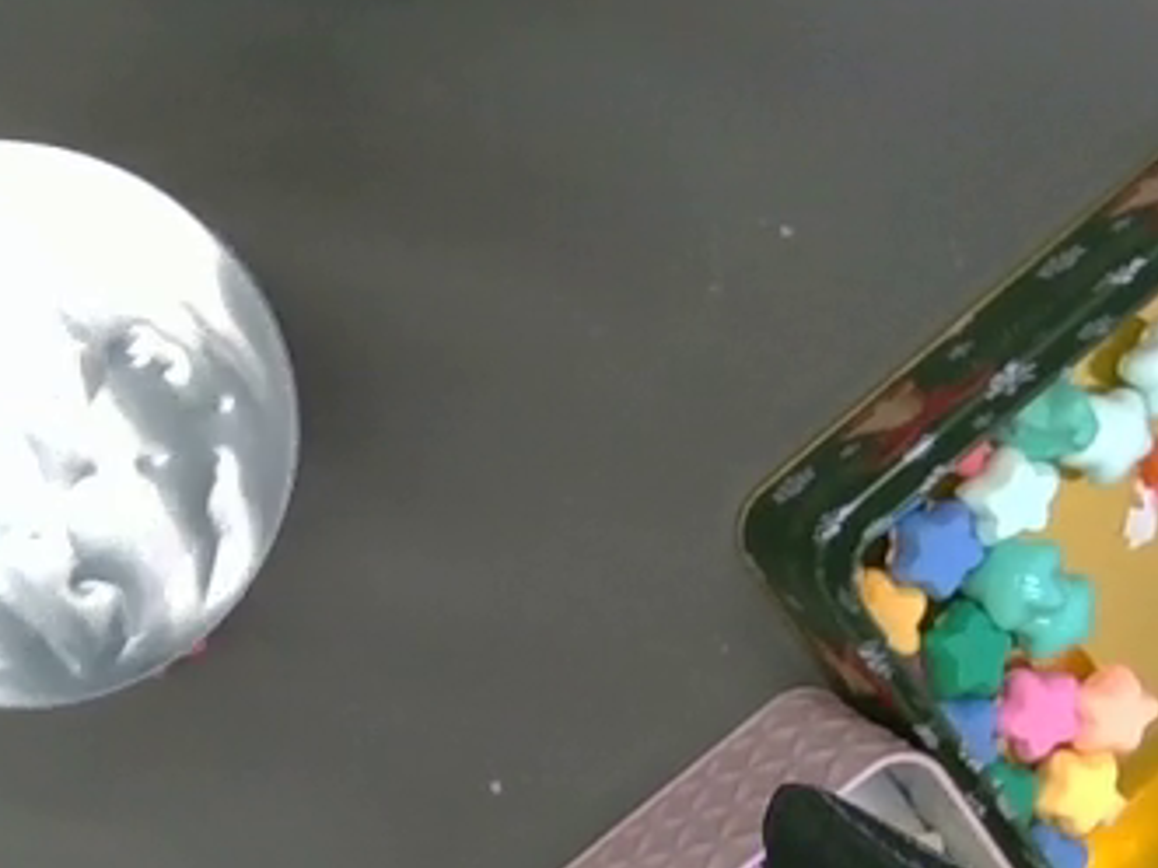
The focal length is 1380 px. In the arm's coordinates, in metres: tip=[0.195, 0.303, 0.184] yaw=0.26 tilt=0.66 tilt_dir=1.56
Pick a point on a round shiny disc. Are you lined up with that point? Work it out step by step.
Round shiny disc: at (5, 397)
Where the gripper would land, going straight down: (210, 546)
Error right in the image ≈ -0.038 m
Error up in the image ≈ 0.041 m
Image right, in the arm's axes = (cos(yaw), sin(yaw)) = (cos(0.26), sin(0.26)) = (0.966, 0.257)
Image up, in the arm's axes = (-sin(yaw), cos(yaw)) = (-0.257, 0.966)
Move = error right × image right + error up × image up = -0.038 × (0.966, 0.257) + 0.041 × (-0.257, 0.966) = (-0.047, 0.030) m
New position = tip + move = (0.195, 0.303) + (-0.047, 0.030) = (0.148, 0.333) m
Distance to move = √((-0.047)² + 0.030²) = 0.056 m
Lined up (within 0.02 m)? 0.056 ≥ 0.02, so no
